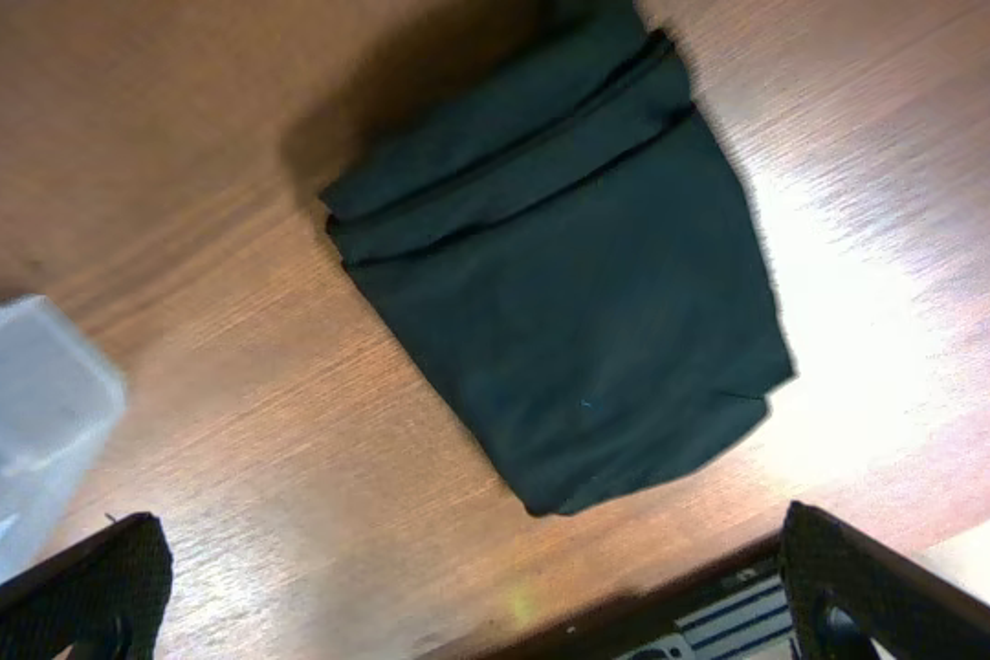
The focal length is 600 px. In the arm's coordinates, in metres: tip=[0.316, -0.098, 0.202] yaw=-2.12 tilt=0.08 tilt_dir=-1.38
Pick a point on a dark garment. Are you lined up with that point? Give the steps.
Dark garment: at (539, 228)
Where the gripper would land: (428, 258)
Gap right in the picture: about 0.049 m
Gap up in the picture: about 0.012 m
Picture right, in the arm's axes = (cos(yaw), sin(yaw)) = (cos(-2.12), sin(-2.12)) = (-0.522, -0.853)
Picture up, in the arm's axes = (-sin(yaw), cos(yaw)) = (0.853, -0.522)
Move = gap right * picture right + gap up * picture up = 0.049 * (-0.522, -0.853) + 0.012 * (0.853, -0.522) = (-0.015, -0.048) m
New position = tip + move = (0.316, -0.098) + (-0.015, -0.048) = (0.301, -0.146) m
Length of the move = sqrt((-0.015)^2 + (-0.048)^2) = 0.050 m
Lined up (within 0.02 m)? 0.050 >= 0.02, so no
